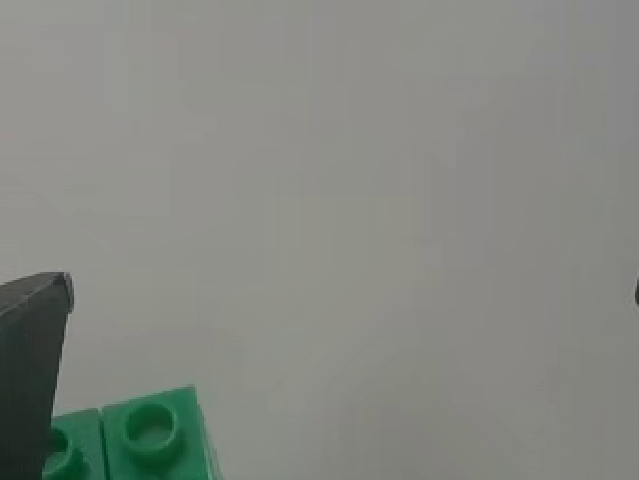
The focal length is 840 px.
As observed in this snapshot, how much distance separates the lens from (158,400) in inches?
5.25

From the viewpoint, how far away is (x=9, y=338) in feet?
0.258

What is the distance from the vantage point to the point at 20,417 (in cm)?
8.1

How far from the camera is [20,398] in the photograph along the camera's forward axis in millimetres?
81

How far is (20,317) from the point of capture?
0.083 meters

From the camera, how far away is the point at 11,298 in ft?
0.278

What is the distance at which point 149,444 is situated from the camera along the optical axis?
0.424ft

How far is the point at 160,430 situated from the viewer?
134 millimetres

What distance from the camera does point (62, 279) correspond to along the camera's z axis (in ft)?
0.323
